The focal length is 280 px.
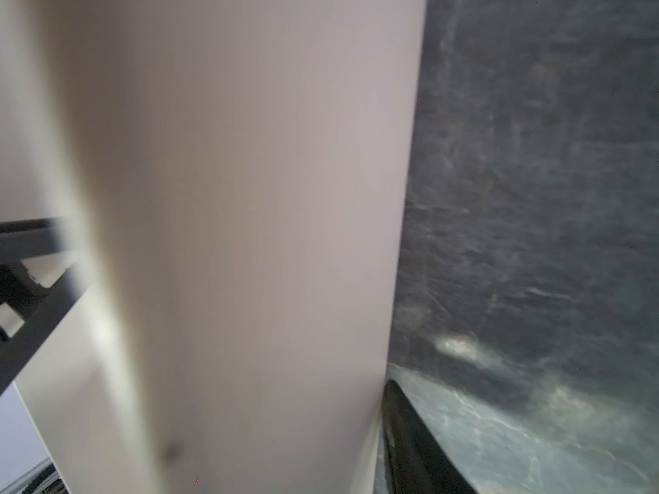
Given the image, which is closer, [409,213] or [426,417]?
[409,213]

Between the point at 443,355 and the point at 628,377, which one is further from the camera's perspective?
the point at 443,355

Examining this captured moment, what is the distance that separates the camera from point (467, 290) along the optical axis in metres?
0.09

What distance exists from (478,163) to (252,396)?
0.08m

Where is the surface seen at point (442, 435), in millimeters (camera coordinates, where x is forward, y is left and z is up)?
(106, -42, -65)

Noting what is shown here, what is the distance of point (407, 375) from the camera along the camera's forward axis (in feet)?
0.35

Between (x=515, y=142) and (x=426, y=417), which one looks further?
(x=426, y=417)

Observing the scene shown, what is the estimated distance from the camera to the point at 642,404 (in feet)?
0.24

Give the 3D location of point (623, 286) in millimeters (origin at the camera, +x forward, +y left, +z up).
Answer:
(67, -67, -8)

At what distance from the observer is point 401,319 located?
10.0 cm

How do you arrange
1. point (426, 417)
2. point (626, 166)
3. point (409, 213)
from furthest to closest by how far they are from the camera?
point (426, 417) > point (409, 213) > point (626, 166)

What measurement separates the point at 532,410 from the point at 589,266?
45mm

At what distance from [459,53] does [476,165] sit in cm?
2.6

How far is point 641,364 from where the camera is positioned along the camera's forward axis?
0.229 ft

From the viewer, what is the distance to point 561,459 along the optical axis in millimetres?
87

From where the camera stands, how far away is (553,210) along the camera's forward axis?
0.225 ft

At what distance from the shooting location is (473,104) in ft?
0.23

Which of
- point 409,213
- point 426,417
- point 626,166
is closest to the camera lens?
point 626,166

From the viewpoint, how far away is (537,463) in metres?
0.09

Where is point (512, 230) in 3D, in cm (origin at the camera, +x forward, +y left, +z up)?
(7.4, -4.7, 0.4)

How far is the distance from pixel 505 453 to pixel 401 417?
0.04 meters

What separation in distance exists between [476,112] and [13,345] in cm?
17.5
